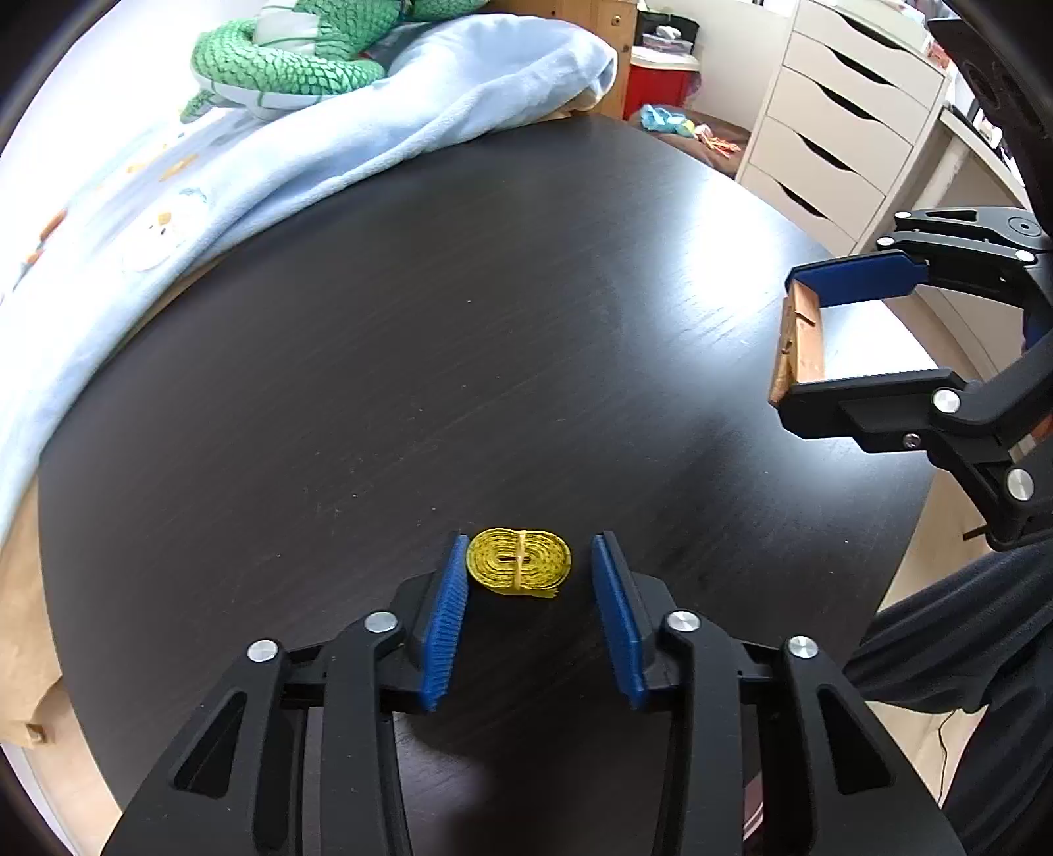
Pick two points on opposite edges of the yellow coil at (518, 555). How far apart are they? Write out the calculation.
True size: about 2.0 cm
Endpoints: (516, 596), (520, 530)
Size in the image = sqrt((520 - 516)^2 + (596 - 530)^2) = 66 px
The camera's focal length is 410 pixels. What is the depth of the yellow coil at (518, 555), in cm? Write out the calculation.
Distance = focal length * true size / size in the image = 410 * 2.0 / 66 = 12.4 cm
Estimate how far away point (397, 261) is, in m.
0.187
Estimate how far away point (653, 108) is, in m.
0.879
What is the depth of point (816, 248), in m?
0.210
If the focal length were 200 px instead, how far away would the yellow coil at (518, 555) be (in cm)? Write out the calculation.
Distance = focal length * true size / size in the image = 200 * 2.0 / 66 = 6.1 cm
